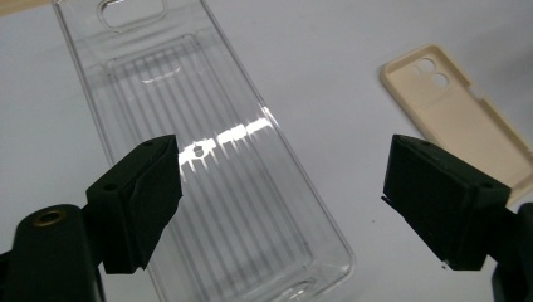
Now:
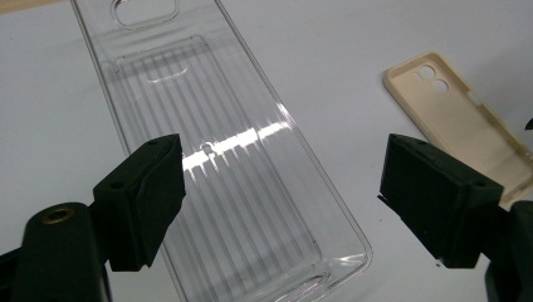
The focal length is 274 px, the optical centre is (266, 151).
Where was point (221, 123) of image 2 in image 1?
[212, 124]
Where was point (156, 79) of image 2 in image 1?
[149, 80]
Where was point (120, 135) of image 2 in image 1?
[111, 138]
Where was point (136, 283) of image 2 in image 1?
[129, 286]
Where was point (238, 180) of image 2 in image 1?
[229, 182]
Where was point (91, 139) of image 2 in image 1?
[83, 142]
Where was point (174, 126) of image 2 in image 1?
[165, 127]
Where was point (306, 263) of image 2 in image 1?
[297, 265]
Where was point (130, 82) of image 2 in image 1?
[122, 84]
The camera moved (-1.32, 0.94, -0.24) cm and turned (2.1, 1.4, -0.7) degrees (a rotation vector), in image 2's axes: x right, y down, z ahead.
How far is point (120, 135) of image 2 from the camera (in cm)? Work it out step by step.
Match in image 1: (111, 138)
Lens distortion: small
Without the rotation = (111, 138) rotated by (-2.1, -1.4, 0.7) degrees = (102, 146)
Parallax in x = 102 - 120 = -18 px
Pixels from centre = 102 - 266 = -164 px
Depth = (focal length · move right - pixels from centre · move ahead) / parallax = (274 · (-1.32) - (-164) · (-0.24)) / (-18) = (-361.68 - 39.36) / (-18) = -401.04 / (-18) = 22.3 cm
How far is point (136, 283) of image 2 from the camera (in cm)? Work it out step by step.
Match in image 1: (129, 286)
Lens distortion: small
Without the rotation = (129, 286) rotated by (-2.1, -1.4, 0.7) degrees = (116, 299)
Parallax in x = 116 - 136 = -20 px
Pixels from centre = 116 - 266 = -150 px
Depth = (focal length · move right - pixels from centre · move ahead) / parallax = (274 · (-1.32) - (-150) · (-0.24)) / (-20) = (-361.68 - 36) / (-20) = -397.68 / (-20) = 19.9 cm
